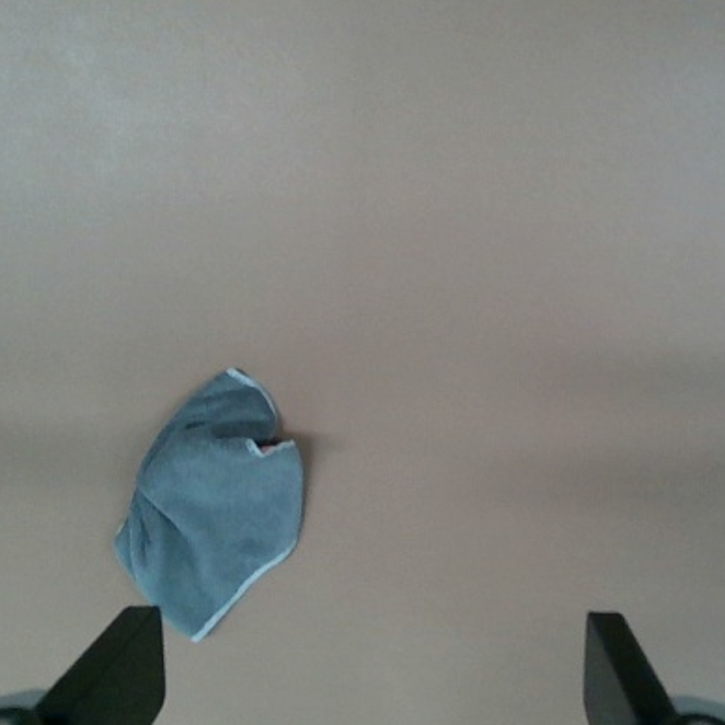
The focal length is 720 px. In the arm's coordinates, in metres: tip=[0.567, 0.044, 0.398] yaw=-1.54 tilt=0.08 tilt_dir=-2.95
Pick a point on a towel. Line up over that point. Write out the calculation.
Towel: at (214, 514)
Where the gripper would land: (402, 340)
Error right in the image: about -0.149 m
Error up in the image: about -0.133 m
Image right, in the arm's axes = (cos(yaw), sin(yaw)) = (cos(-1.54), sin(-1.54)) = (0.031, -1.000)
Image up, in the arm's axes = (-sin(yaw), cos(yaw)) = (1.000, 0.031)
Move = error right * image right + error up * image up = -0.149 * (0.031, -1.000) + (-0.133) * (1.000, 0.031) = (-0.138, 0.145) m
New position = tip + move = (0.567, 0.044) + (-0.138, 0.145) = (0.429, 0.189) m
Distance to move = sqrt((-0.138)^2 + 0.145^2) = 0.200 m
Already lined up (within 0.02 m)? 0.200 >= 0.02, so no
